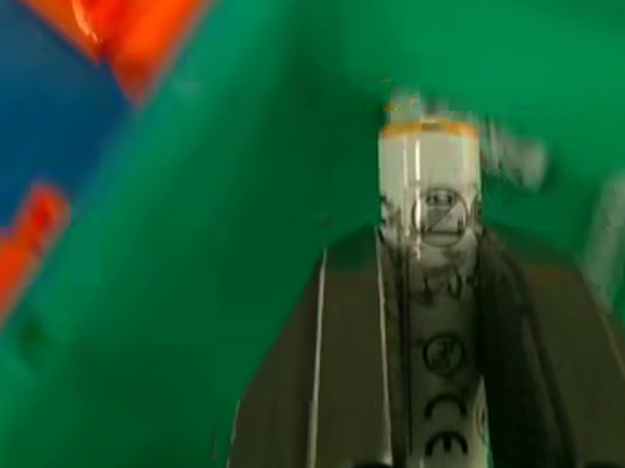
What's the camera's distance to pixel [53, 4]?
approx. 9.0 inches

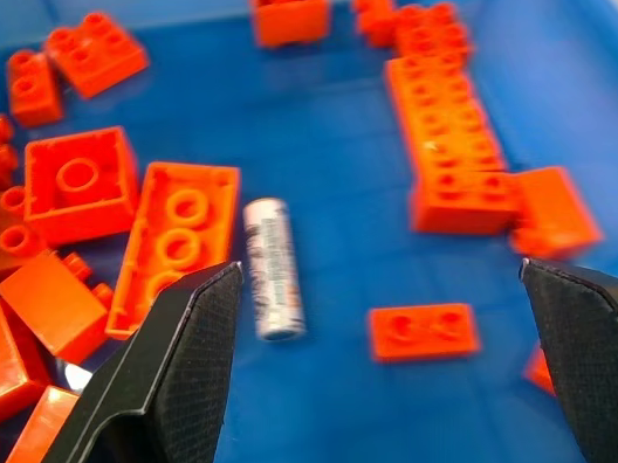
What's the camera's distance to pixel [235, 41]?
approx. 8.8 inches

